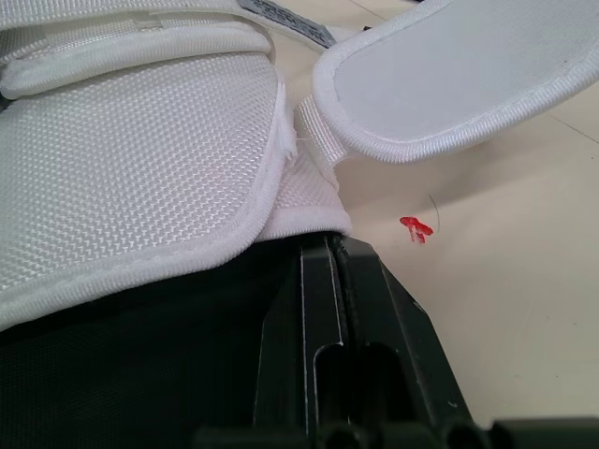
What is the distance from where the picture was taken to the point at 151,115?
0.272 feet

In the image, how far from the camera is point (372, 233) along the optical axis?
123 millimetres

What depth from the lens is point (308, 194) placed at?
0.090m

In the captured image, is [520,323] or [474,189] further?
[474,189]

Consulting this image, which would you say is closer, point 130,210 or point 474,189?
point 130,210

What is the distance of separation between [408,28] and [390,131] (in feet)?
0.107

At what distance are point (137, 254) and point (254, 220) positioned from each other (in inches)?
0.91

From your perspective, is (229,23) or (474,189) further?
(474,189)

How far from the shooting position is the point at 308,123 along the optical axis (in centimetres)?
10.5

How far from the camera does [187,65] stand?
90 mm

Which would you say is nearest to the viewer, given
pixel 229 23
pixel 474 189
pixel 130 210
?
pixel 130 210

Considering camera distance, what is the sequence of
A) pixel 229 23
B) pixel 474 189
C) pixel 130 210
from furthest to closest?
pixel 474 189 → pixel 229 23 → pixel 130 210

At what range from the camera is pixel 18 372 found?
0.242 feet

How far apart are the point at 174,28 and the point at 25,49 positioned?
0.118ft

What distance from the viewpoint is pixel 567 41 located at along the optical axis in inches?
3.54

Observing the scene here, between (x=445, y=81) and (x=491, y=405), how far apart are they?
0.081 metres

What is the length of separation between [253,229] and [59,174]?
0.044m

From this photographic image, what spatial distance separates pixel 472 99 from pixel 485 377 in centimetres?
7.0

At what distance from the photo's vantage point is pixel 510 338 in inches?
3.91

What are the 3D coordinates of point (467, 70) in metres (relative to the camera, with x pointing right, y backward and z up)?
(0.043, -0.094, 0.040)

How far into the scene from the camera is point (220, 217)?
0.073 meters

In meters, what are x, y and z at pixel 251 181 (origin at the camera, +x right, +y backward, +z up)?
(-0.011, -0.079, 0.009)

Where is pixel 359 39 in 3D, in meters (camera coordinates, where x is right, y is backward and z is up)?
(0.017, -0.107, 0.054)
